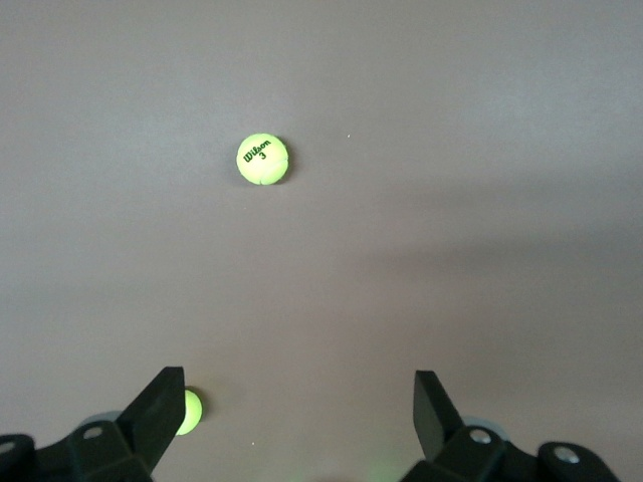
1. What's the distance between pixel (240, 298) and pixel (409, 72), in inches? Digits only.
16.2
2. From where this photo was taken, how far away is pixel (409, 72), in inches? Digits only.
20.9
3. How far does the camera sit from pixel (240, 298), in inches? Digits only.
23.9
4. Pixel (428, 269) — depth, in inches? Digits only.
23.2
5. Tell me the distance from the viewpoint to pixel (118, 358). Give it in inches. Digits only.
25.0
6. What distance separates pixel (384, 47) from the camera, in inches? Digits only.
20.7
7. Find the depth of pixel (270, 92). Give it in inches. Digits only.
21.3
